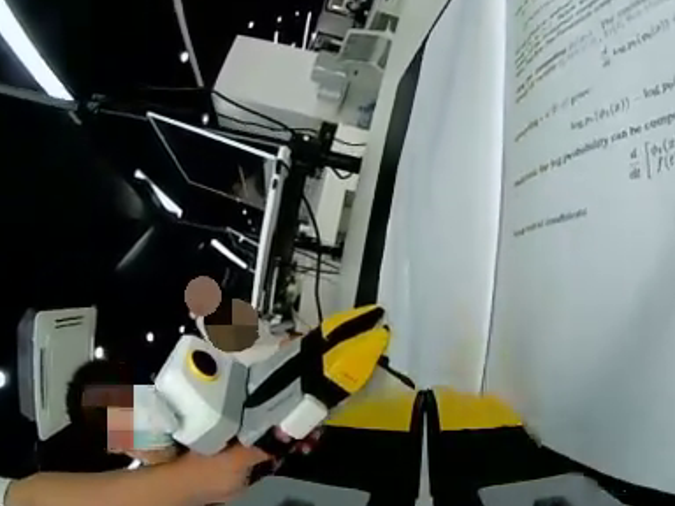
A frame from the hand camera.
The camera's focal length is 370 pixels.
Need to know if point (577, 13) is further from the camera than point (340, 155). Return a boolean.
false
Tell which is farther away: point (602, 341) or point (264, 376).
point (264, 376)
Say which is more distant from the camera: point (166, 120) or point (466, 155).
point (166, 120)
